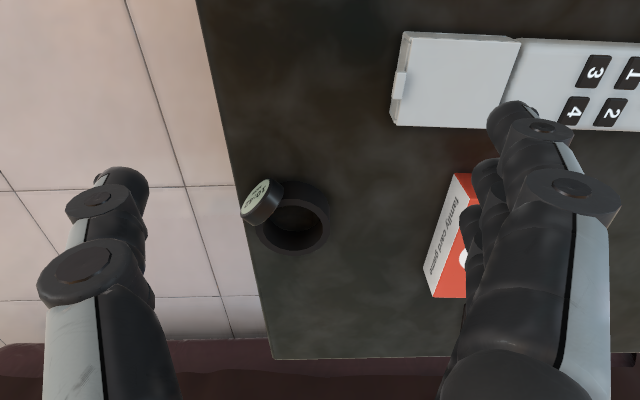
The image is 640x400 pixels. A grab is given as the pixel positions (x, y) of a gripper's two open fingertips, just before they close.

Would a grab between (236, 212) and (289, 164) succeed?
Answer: Yes

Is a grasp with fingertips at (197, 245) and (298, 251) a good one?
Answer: No

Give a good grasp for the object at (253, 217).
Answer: [[231, 207], [341, 219]]

